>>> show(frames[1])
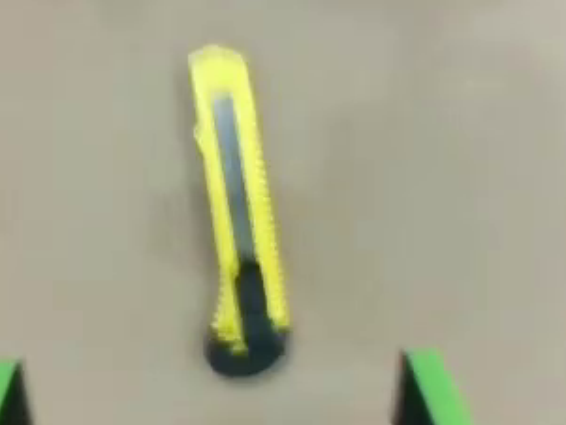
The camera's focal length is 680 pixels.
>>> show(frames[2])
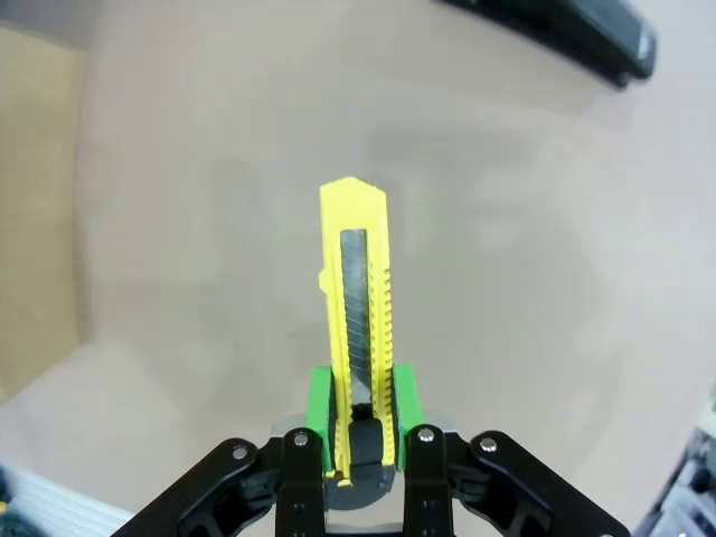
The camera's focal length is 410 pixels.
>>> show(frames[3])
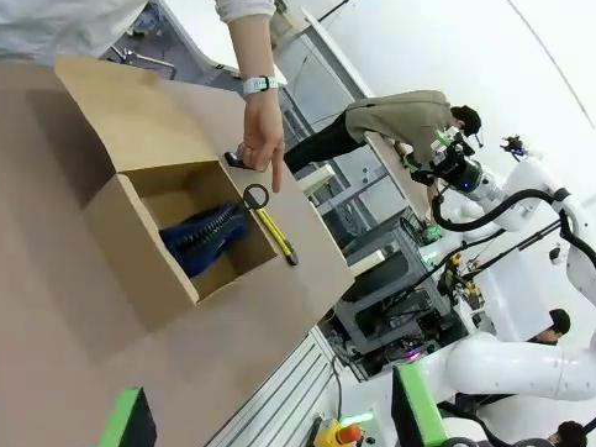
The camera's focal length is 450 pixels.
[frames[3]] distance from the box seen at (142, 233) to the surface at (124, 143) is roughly 5 inches
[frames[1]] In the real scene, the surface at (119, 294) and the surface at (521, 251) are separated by 7 inches, point to point.
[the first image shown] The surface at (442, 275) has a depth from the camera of 12 inches.
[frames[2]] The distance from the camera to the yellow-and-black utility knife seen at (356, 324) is 5 inches.
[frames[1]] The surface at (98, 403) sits 12 inches from the camera.
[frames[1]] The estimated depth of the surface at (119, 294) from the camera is 12 inches.
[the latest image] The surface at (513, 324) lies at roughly 94 inches from the camera.
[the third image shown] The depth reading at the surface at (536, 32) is 136 inches.
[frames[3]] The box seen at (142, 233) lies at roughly 19 inches from the camera.
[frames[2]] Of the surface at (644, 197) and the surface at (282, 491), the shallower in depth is the surface at (282, 491).
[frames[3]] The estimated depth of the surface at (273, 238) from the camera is 36 inches.
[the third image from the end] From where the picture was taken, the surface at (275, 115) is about 11 inches away.
